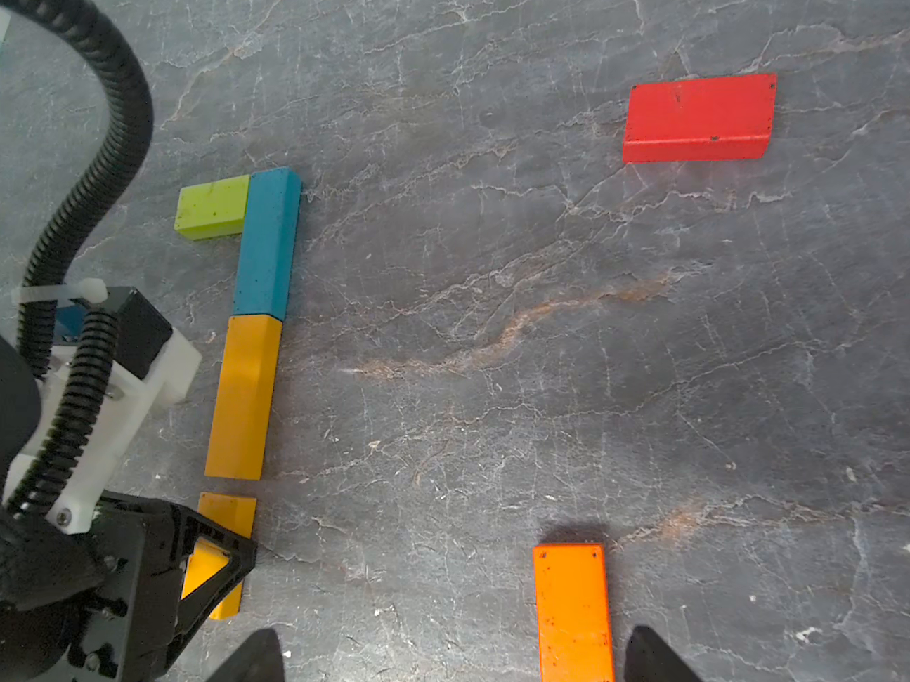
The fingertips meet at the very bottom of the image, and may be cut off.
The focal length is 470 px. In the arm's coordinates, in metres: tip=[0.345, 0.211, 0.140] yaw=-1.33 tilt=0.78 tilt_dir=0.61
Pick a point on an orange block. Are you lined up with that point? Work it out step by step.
Orange block: at (575, 668)
Going straight down, the gripper lands at: (546, 594)
Offset right in the picture ~ 0.010 m
Offset up in the picture ~ -0.025 m
Picture right, in the arm's axes = (cos(yaw), sin(yaw)) = (cos(-1.33), sin(-1.33)) = (0.238, -0.971)
Picture up, in the arm's axes = (-sin(yaw), cos(yaw)) = (0.971, 0.238)
Move = offset right * picture right + offset up * picture up = 0.010 * (0.238, -0.971) + (-0.025) * (0.971, 0.238) = (-0.022, -0.016) m
Target = tip + move = (0.345, 0.211) + (-0.022, -0.016) = (0.323, 0.195) m
Length of the move = sqrt((-0.022)**2 + (-0.016)**2) = 0.027 m
Lined up (within 0.02 m)? 0.027 >= 0.02, so no
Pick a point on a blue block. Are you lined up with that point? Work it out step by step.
Blue block: at (268, 241)
Going straight down, the gripper lands at: (546, 594)
Offset right in the picture ~ -0.161 m
Offset up in the picture ~ 0.183 m
Picture right, in the arm's axes = (cos(yaw), sin(yaw)) = (cos(-1.33), sin(-1.33)) = (0.238, -0.971)
Picture up, in the arm's axes = (-sin(yaw), cos(yaw)) = (0.971, 0.238)
Move = offset right * picture right + offset up * picture up = -0.161 * (0.238, -0.971) + 0.183 * (0.971, 0.238) = (0.139, 0.200) m
Target = tip + move = (0.345, 0.211) + (0.139, 0.200) = (0.484, 0.411) m
Length of the move = sqrt(0.139**2 + 0.200**2) = 0.244 m
Lined up (within 0.02 m)? 0.244 >= 0.02, so no
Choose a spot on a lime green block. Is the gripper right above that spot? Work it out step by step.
Lime green block: at (213, 206)
Going straight down, the gripper lands at: (546, 594)
Offset right in the picture ~ -0.208 m
Offset up in the picture ~ 0.216 m
Picture right, in the arm's axes = (cos(yaw), sin(yaw)) = (cos(-1.33), sin(-1.33)) = (0.238, -0.971)
Picture up, in the arm's axes = (-sin(yaw), cos(yaw)) = (0.971, 0.238)
Move = offset right * picture right + offset up * picture up = -0.208 * (0.238, -0.971) + 0.216 * (0.971, 0.238) = (0.160, 0.253) m
Target = tip + move = (0.345, 0.211) + (0.160, 0.253) = (0.505, 0.464) m
Length of the move = sqrt(0.160**2 + 0.253**2) = 0.299 m
Lined up (within 0.02 m)? 0.299 >= 0.02, so no
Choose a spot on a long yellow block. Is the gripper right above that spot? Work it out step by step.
Long yellow block: at (243, 394)
Going straight down, the gripper lands at: (546, 594)
Offset right in the picture ~ -0.172 m
Offset up in the picture ~ 0.095 m
Picture right, in the arm's axes = (cos(yaw), sin(yaw)) = (cos(-1.33), sin(-1.33)) = (0.238, -0.971)
Picture up, in the arm's axes = (-sin(yaw), cos(yaw)) = (0.971, 0.238)
Move = offset right * picture right + offset up * picture up = -0.172 * (0.238, -0.971) + 0.095 * (0.971, 0.238) = (0.051, 0.190) m
Target = tip + move = (0.345, 0.211) + (0.051, 0.190) = (0.396, 0.401) m
Length of the move = sqrt(0.051**2 + 0.190**2) = 0.197 m
Lined up (within 0.02 m)? 0.197 >= 0.02, so no
